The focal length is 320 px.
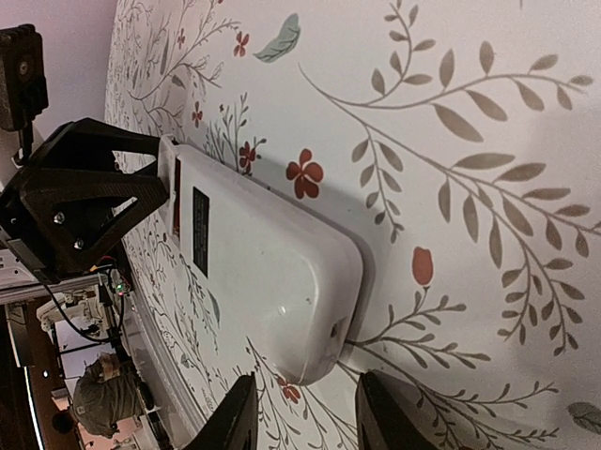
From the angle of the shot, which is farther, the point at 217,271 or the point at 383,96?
the point at 217,271

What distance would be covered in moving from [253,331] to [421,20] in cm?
10.9

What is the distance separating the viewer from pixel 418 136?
0.070m

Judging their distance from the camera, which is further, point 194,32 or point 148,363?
point 148,363

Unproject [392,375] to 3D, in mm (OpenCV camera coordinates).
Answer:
(27, 45, 86)

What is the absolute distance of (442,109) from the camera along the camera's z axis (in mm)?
64

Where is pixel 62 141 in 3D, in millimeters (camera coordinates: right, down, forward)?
(-149, -51, 156)

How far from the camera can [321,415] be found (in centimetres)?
11.7

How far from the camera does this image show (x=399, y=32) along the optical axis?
0.221ft

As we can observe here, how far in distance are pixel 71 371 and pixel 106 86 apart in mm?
3989

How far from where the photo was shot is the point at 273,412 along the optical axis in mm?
149

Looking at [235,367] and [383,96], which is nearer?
[383,96]

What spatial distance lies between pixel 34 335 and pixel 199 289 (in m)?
4.507

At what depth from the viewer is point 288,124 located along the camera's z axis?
0.105 meters

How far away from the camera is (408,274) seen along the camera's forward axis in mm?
78

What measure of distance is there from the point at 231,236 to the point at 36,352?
4442 mm

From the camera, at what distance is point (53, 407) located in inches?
93.55
